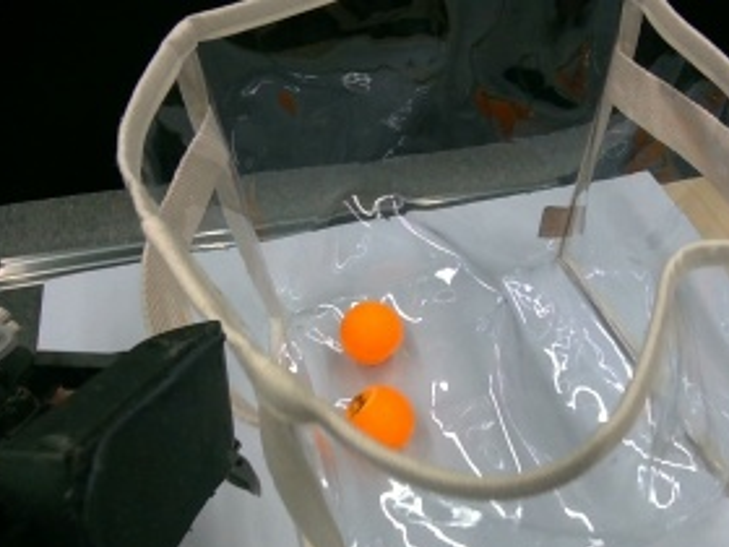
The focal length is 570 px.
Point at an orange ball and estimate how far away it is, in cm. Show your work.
Pixel: (368, 326)
Edge pixels: (342, 333), (402, 333)
Apparent span = 402 - 342 = 60 px
Physical span ~ 3.9 cm
Distance = focal length * physical span / apparent span = 570 * 3.9 / 60 = 37.0 cm
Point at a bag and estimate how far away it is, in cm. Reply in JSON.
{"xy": [425, 149], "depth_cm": 36.9}
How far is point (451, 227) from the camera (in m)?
0.453
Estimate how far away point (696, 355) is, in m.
0.392
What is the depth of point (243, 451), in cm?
33.6
